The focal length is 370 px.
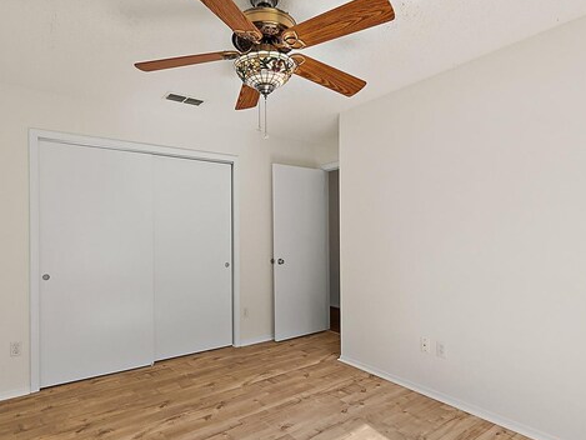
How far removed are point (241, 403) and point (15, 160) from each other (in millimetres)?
2412

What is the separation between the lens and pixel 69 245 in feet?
9.50

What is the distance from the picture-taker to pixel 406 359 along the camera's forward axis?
284cm

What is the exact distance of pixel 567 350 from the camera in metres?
2.04

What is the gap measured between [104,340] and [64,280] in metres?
0.61

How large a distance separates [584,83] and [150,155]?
310 centimetres

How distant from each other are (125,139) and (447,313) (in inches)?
115

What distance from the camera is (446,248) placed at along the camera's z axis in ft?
8.59

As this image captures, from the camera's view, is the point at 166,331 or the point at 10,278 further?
the point at 166,331

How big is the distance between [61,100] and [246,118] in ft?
5.02

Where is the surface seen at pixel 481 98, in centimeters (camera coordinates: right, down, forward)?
(120, -77, 245)

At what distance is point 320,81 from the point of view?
83.0 inches

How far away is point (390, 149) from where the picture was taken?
3.03 metres

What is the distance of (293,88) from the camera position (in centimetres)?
287

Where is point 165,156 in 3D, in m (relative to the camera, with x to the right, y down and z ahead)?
(-1.19, -0.58, 3.44)

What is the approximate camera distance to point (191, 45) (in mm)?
2186

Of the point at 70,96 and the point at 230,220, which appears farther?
the point at 230,220

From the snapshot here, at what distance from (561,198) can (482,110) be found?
73 cm

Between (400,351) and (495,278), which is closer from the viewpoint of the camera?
(495,278)

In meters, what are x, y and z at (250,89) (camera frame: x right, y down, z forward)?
(-0.25, -0.76, 2.21)

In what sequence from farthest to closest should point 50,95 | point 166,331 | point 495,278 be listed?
point 166,331, point 50,95, point 495,278

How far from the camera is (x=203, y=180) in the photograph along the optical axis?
3.66m

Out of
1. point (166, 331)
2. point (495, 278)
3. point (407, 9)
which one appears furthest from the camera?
point (166, 331)
